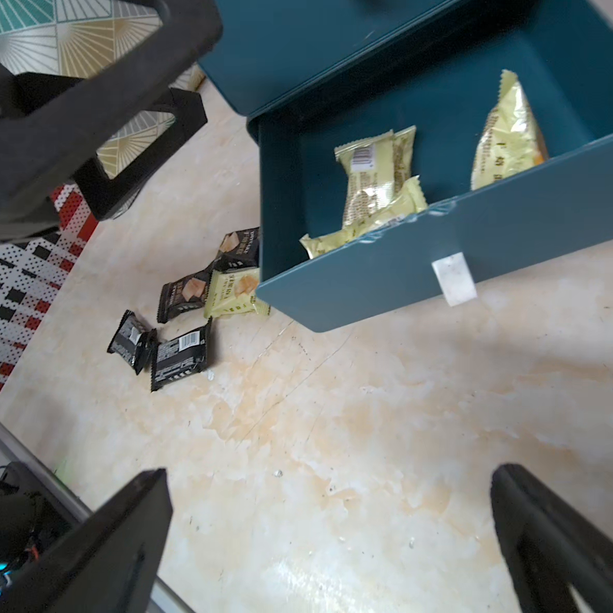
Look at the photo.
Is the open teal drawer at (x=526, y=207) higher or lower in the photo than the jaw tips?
Higher.
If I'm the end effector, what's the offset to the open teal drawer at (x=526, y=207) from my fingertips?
Right by 83 mm, up by 54 mm, forward by 85 mm.
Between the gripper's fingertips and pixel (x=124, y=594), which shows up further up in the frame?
The gripper's fingertips.
